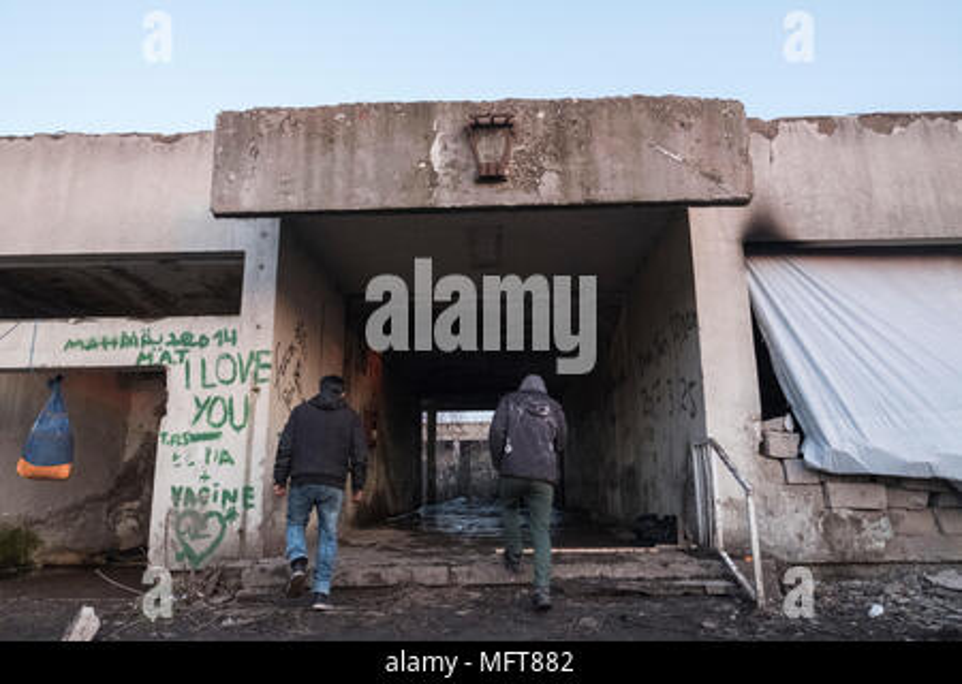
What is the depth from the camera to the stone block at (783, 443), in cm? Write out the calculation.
Opposite edges: (761, 444), (800, 444)
Real size parallel to the image plane ≈ 36.5 cm
Size in pixels = 800 - 761 = 39 px
Focal length ≈ 620 px
Distance = focal length * real size / size in pixels = 620 * 36.5 / 39 = 580.3 cm
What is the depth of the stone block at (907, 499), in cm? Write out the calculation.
Opposite edges: (887, 498), (928, 500)
Real size parallel to the image plane ≈ 37.8 cm
Size in pixels = sqrt((928 - 887)^2 + (500 - 498)^2) = 41 px
Distance = focal length * real size / size in pixels = 620 * 37.8 / 41 = 571.6 cm
